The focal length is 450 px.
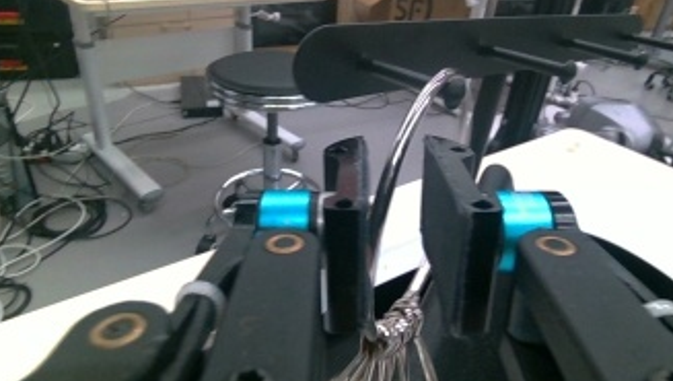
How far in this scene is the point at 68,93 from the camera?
2.066 m

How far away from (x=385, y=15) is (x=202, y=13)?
3.538ft

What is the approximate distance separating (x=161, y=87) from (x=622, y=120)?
2077 millimetres

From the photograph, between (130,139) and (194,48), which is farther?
(130,139)

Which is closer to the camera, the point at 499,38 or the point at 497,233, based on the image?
the point at 497,233

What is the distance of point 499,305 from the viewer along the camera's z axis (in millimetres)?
83

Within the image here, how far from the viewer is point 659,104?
2592mm

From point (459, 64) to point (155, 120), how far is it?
197.8 centimetres

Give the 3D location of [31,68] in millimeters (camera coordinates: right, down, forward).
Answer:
(-1447, -580, 2156)

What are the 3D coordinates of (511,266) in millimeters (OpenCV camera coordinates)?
(31, 13, 78)

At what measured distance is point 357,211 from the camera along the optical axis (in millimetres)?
85

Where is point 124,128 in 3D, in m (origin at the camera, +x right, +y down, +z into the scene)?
(-0.874, -0.257, 1.875)

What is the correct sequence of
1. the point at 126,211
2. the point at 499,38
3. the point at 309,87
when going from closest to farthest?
the point at 309,87, the point at 499,38, the point at 126,211

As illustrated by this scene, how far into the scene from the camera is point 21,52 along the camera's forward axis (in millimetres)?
2120

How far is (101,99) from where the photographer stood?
1.500 metres

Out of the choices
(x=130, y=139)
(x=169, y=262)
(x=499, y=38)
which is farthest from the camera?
(x=130, y=139)

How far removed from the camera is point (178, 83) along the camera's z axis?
7.422 feet

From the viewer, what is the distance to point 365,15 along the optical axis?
2513mm

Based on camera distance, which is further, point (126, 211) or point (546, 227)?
point (126, 211)

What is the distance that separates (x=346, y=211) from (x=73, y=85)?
2.475 metres

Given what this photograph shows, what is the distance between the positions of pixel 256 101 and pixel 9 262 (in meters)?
0.798

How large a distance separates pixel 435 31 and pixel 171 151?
1.711 metres

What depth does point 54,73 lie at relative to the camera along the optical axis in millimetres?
2193
